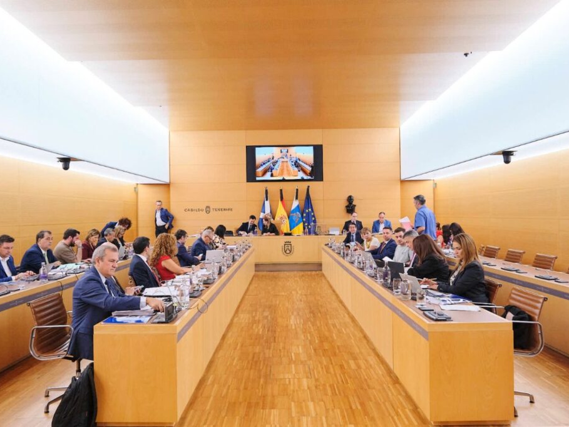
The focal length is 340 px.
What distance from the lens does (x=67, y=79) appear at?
20.3 feet

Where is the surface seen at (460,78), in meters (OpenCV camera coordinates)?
(3.73, -2.87, 7.33)

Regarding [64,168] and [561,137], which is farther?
[64,168]

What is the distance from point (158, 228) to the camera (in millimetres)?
10945

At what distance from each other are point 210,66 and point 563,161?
6.35 metres

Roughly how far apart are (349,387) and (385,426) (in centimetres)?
63

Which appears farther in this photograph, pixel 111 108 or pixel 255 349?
pixel 111 108

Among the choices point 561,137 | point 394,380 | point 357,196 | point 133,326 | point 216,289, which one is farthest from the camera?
point 357,196

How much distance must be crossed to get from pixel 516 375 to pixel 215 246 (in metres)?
5.61

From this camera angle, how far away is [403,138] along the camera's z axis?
11.2 m

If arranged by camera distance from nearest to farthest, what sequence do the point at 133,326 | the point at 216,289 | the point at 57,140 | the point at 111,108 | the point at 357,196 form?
the point at 133,326
the point at 216,289
the point at 57,140
the point at 111,108
the point at 357,196

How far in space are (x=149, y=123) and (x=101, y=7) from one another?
6.04 m

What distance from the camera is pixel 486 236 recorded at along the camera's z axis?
8079 mm

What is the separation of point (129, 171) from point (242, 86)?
3687mm

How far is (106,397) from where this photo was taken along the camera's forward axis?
2424 millimetres

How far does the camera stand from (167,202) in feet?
37.9

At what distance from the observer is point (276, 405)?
2.87 metres

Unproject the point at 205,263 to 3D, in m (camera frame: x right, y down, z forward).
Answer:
(-1.29, 0.82, 5.51)

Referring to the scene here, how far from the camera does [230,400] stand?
2956mm

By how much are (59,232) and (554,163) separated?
9895mm

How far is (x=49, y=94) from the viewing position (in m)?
5.71

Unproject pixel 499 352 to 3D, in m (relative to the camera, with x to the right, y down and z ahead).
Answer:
(1.53, 0.99, 2.47)

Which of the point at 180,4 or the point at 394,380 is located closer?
the point at 394,380
